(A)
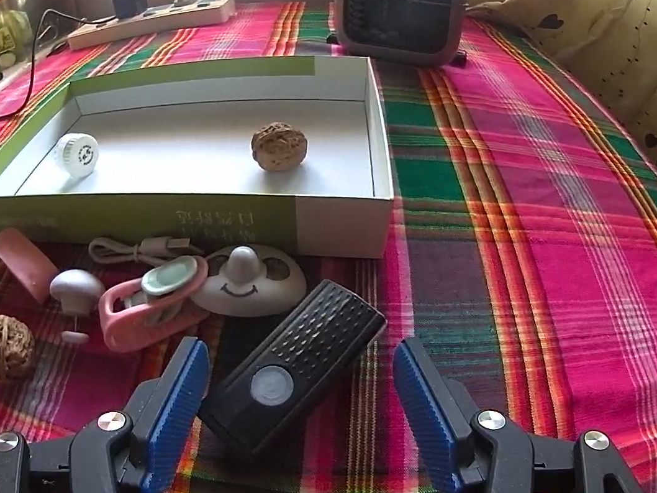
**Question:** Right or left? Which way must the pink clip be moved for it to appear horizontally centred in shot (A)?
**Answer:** right

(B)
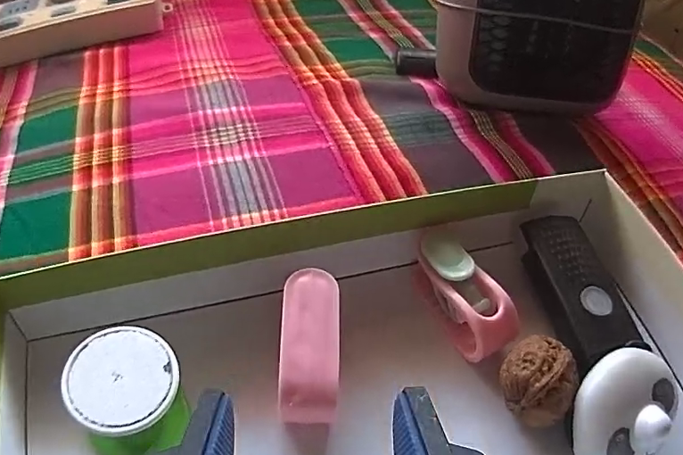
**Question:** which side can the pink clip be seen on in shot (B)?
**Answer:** right

